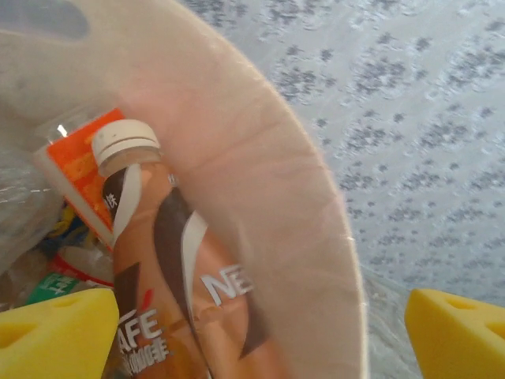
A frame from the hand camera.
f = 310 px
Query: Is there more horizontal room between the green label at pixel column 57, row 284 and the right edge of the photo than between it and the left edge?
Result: Yes
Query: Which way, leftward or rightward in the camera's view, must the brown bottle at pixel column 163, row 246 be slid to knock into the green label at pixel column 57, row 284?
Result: Leftward
